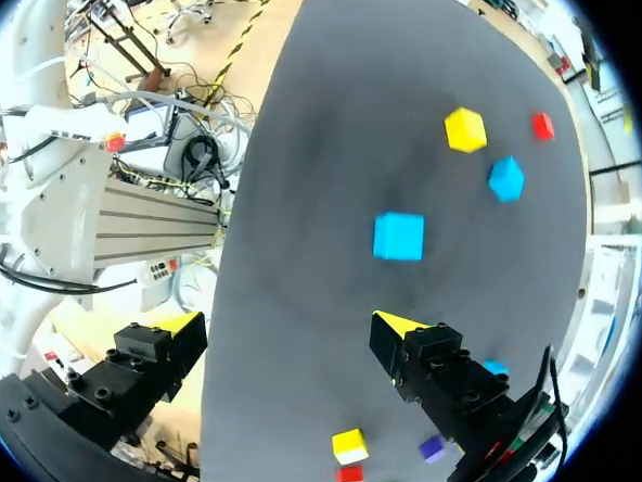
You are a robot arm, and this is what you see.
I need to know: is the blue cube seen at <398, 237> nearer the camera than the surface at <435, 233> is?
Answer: Yes
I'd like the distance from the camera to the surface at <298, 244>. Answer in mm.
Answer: 176 mm
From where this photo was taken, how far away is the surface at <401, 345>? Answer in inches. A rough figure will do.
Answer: 3 in
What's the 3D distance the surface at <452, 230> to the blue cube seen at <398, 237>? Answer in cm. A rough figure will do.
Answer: 8 cm
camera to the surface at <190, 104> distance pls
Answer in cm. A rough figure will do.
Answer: 42 cm
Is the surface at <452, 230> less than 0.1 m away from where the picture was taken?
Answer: No
